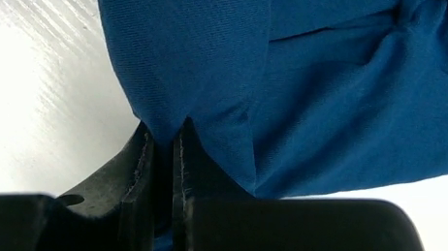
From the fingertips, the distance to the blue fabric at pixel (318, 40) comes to 8.0 cm.
